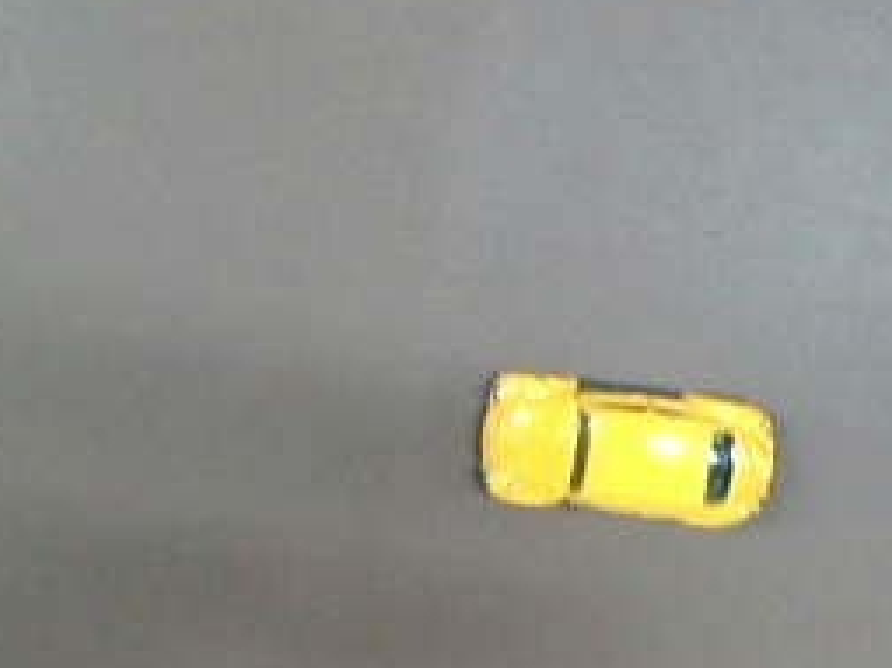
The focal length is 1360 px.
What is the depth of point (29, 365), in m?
0.517
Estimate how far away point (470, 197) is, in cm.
50.2
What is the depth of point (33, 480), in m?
0.523
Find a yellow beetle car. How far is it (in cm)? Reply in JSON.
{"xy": [641, 452], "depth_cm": 46.8}
